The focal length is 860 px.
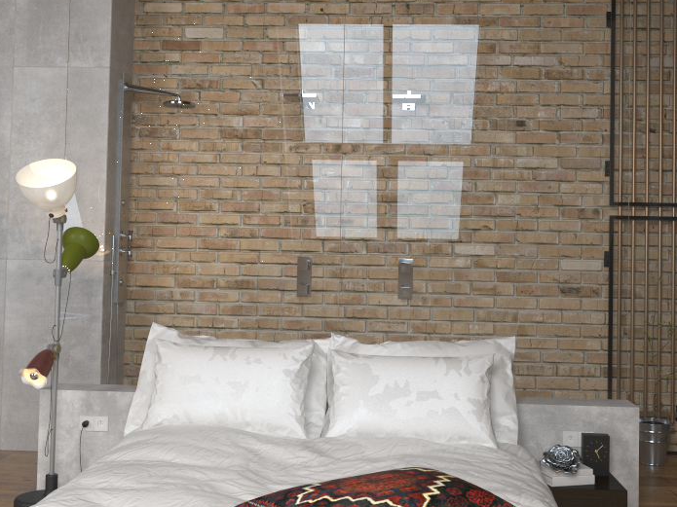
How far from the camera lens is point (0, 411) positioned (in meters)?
5.07

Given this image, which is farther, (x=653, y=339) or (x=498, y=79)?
(x=653, y=339)

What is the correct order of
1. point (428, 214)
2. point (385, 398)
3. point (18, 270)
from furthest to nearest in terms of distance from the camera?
point (18, 270)
point (428, 214)
point (385, 398)

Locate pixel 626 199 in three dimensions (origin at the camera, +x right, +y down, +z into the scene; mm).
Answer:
(1406, -266, 4184)

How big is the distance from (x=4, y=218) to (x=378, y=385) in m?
2.64

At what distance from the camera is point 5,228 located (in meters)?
5.07

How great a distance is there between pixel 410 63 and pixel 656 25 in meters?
1.82

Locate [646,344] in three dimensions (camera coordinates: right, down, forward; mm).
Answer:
(1830, 544, 5129)

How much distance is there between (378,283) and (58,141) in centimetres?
214

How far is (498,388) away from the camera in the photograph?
3.86 metres

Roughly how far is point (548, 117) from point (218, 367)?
6.53ft

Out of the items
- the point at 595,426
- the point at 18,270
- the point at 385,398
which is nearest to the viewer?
the point at 385,398

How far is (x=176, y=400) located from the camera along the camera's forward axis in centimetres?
371

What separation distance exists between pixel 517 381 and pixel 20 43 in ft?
11.2

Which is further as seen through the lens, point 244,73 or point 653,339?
point 653,339

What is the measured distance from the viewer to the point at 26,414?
5055mm

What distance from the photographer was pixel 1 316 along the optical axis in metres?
5.07

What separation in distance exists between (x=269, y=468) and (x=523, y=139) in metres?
2.04

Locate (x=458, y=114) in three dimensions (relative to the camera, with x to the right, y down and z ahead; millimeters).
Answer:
(594, -690, 4248)

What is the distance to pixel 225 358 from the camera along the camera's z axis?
3.79 metres

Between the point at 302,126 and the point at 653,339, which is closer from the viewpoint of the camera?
the point at 302,126

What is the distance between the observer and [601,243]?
4.19 meters

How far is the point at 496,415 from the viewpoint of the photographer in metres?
3.83
